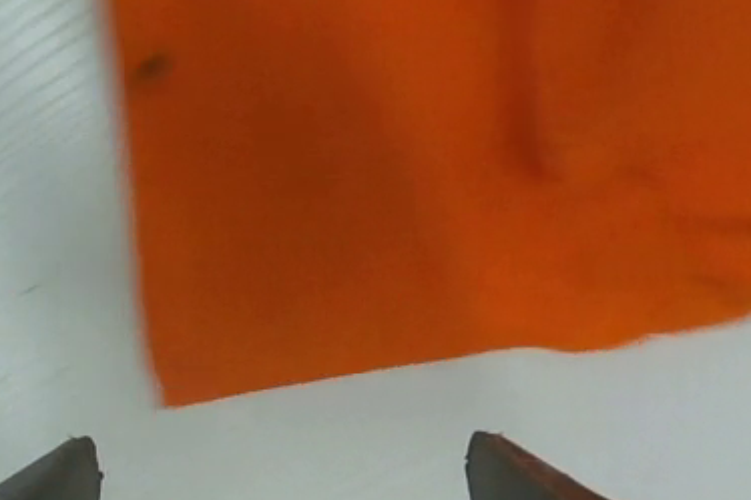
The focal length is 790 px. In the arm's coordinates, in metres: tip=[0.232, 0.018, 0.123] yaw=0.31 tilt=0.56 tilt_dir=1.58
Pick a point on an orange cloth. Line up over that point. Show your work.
Orange cloth: pixel (448, 115)
Where the gripper would land: (224, 311)
Offset right in the image ≈ 0.068 m
Offset up in the image ≈ 0.058 m
Image right, in the arm's axes = (cos(yaw), sin(yaw)) = (cos(0.31), sin(0.31)) = (0.952, 0.305)
Image up, in the arm's axes = (-sin(yaw), cos(yaw)) = (-0.305, 0.952)
Move = offset right * image right + offset up * image up = 0.068 * (0.952, 0.305) + 0.058 * (-0.305, 0.952) = (0.047, 0.076) m
Goal = tip + move = (0.232, 0.018) + (0.047, 0.076) = (0.279, 0.094) m
Length of the move = sqrt(0.047^2 + 0.076^2) = 0.089 m
Already lined up (within 0.02 m)? 0.089 >= 0.02, so no
